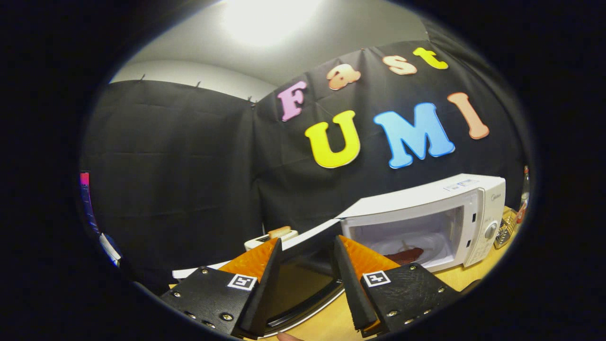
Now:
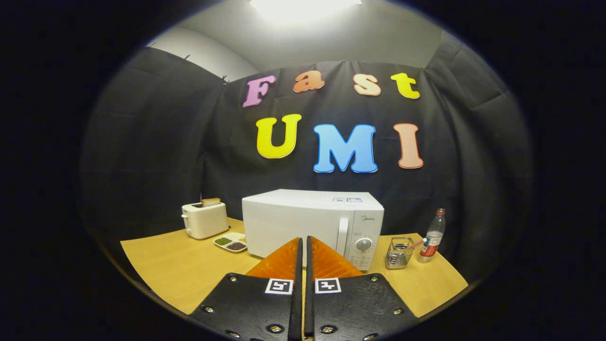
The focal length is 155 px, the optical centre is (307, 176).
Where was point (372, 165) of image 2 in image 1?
[449, 144]
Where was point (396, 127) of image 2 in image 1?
[450, 98]
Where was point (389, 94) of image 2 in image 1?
[424, 69]
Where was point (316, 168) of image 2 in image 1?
[393, 164]
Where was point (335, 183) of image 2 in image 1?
[420, 175]
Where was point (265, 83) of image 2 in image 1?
[297, 91]
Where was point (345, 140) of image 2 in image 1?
[412, 124]
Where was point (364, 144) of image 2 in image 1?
[432, 123]
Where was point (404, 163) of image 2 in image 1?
[474, 134]
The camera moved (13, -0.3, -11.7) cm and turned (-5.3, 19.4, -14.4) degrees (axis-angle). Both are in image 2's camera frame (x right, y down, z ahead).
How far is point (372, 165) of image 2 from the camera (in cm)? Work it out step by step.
In image 1: (449, 144)
Lens distortion: too large to triangulate
Depth: about 73.6 cm
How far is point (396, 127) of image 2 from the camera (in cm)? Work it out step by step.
In image 1: (450, 98)
Lens distortion: too large to triangulate
Depth: about 71.9 cm
